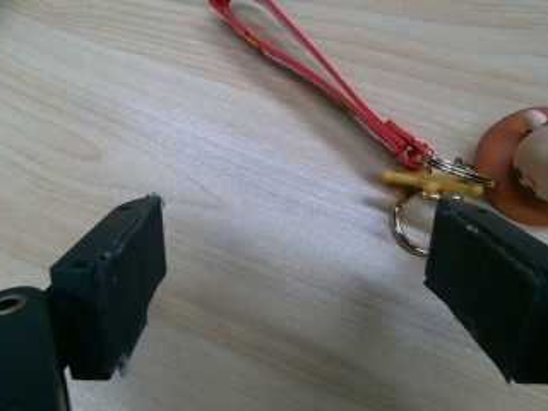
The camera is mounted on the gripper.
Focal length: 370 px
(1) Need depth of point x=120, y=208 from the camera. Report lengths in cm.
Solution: Roughly 8.9 centimetres.
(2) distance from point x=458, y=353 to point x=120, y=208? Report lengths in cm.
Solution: About 10.7 centimetres apart.
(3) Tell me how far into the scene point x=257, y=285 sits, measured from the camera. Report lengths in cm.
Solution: Looks like 11.9 centimetres.
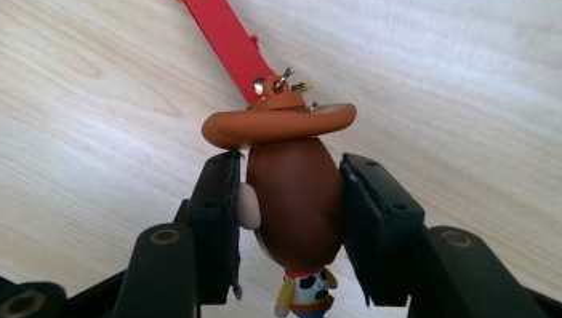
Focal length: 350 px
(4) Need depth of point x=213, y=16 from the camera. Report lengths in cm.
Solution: Roughly 15.3 centimetres.
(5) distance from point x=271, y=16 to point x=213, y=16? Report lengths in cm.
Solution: About 3.7 centimetres apart.
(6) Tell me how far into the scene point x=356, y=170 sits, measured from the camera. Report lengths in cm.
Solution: Looks like 9.4 centimetres.
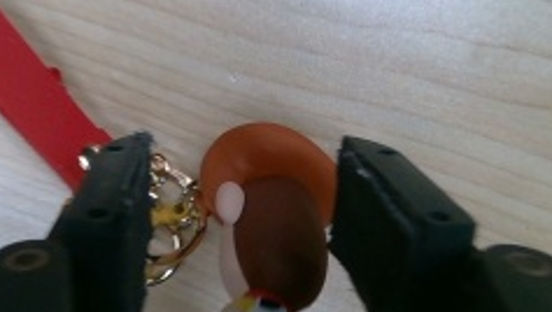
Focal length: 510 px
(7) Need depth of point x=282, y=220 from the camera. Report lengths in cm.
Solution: Roughly 10.2 centimetres.
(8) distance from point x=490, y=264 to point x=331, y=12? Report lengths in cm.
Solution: About 9.4 centimetres apart.
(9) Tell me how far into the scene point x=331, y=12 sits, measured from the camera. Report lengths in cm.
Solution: Looks like 14.9 centimetres.
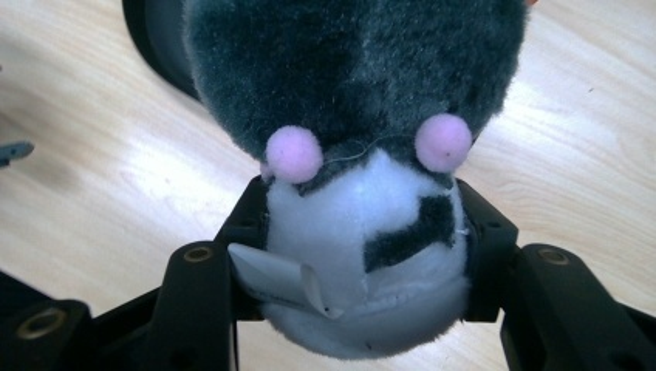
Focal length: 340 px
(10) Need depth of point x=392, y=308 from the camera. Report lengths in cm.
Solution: Roughly 7.1 centimetres.
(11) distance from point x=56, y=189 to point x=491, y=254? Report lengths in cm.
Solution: About 36.7 centimetres apart.
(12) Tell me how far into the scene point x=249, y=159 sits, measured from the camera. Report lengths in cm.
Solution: Looks like 29.2 centimetres.
